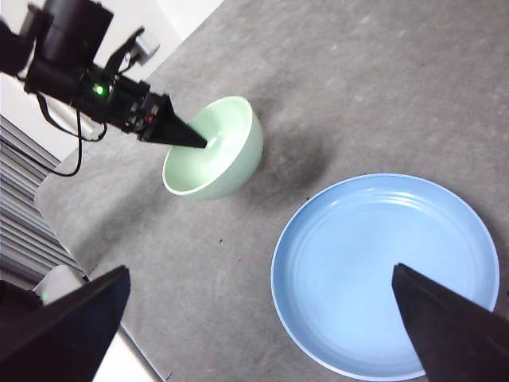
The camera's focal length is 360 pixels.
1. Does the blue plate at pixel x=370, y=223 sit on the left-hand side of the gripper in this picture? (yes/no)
No.
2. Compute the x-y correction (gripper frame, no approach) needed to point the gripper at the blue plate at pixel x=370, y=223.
11.3 cm to the right, then 9.5 cm down.
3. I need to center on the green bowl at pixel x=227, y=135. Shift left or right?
Left.
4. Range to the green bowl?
46.5 cm.
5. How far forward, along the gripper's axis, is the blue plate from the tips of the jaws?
23.1 cm.
